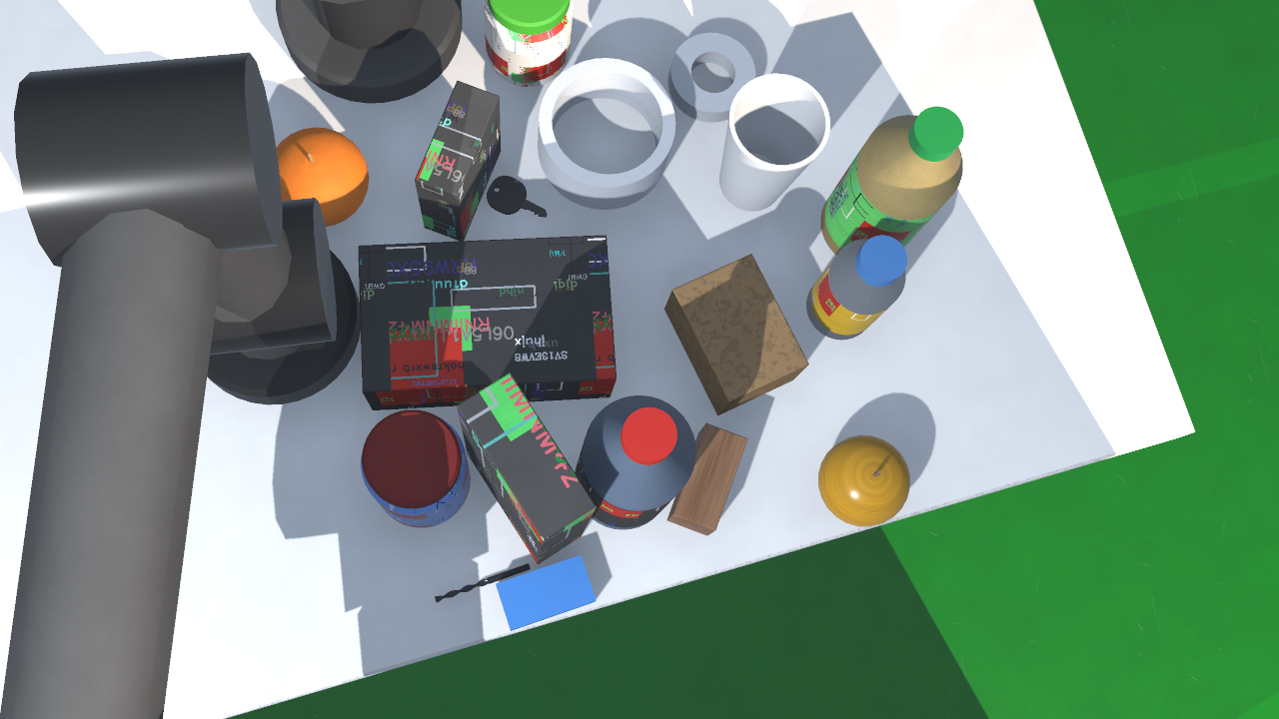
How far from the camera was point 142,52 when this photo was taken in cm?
96.1

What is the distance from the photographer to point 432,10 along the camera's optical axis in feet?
3.12

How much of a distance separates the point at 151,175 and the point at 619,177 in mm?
397

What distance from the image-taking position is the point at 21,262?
3.023 ft

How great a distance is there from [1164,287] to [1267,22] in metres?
0.39

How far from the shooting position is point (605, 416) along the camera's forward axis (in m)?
0.79

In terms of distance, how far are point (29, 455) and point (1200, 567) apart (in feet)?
4.16

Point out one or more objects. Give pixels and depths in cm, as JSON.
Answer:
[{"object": "bottle", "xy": [857, 287], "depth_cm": 86.9}]

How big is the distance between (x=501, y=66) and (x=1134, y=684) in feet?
3.46

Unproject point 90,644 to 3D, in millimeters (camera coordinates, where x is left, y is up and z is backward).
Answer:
(230, -119, -571)

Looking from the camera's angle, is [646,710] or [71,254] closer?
[71,254]

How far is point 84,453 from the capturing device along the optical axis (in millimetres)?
575

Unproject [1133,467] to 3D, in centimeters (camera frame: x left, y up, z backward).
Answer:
(-58.0, -12.7, -160.2)

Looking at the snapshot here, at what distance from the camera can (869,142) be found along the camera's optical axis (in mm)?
859

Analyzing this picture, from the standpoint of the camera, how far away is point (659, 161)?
36.49 inches

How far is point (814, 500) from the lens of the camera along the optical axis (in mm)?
934

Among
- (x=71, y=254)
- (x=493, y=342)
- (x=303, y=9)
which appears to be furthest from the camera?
(x=303, y=9)
